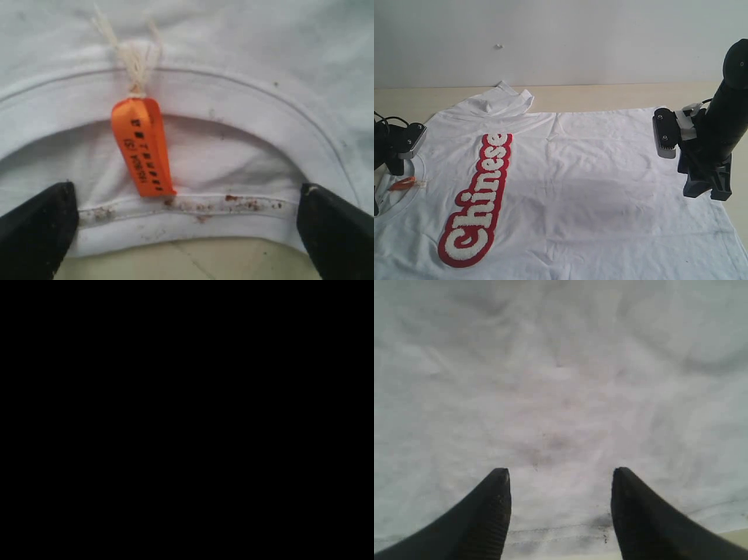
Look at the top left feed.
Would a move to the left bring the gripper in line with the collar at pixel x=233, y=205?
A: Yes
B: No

B

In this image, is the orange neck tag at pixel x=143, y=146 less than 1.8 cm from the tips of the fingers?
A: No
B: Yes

A

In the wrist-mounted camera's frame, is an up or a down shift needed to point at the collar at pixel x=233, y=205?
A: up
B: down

B

